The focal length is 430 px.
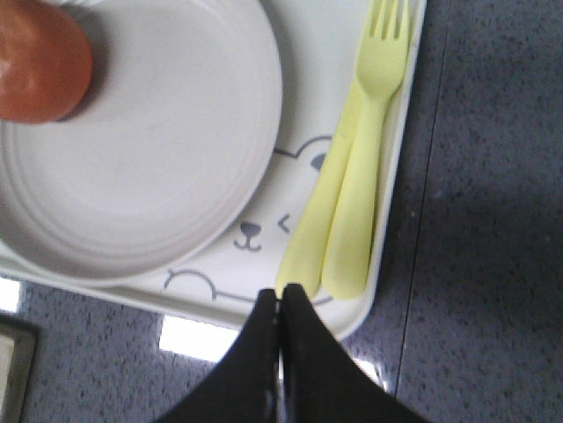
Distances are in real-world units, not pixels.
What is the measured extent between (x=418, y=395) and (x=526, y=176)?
0.117 metres

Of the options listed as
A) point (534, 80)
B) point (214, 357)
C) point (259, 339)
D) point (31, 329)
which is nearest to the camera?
point (259, 339)

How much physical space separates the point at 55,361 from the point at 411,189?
8.86 inches

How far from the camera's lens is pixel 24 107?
9.14 inches

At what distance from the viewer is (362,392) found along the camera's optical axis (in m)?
0.067

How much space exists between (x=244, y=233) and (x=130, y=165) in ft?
0.266

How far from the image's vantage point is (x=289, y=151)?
0.234 m

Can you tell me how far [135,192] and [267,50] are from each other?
0.362 ft

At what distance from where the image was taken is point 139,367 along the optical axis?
0.245 metres

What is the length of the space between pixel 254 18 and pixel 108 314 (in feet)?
0.619

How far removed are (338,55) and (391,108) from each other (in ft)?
0.143

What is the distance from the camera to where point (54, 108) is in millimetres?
241

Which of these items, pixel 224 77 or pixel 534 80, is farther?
pixel 224 77

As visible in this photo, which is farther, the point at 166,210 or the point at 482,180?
the point at 166,210

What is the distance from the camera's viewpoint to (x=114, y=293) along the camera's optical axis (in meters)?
0.241

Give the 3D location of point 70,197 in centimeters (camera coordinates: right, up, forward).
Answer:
(-12.5, 0.2, 26.2)

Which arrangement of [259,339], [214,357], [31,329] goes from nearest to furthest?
[259,339]
[214,357]
[31,329]

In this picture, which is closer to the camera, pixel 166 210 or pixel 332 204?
pixel 332 204

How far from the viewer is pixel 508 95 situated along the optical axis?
8.42 inches

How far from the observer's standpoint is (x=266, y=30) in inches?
9.47

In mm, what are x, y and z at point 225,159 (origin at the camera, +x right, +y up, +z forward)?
(-30, 24, 242)

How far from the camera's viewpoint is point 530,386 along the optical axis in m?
0.200

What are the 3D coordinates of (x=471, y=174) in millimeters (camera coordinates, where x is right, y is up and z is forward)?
(94, 13, 214)
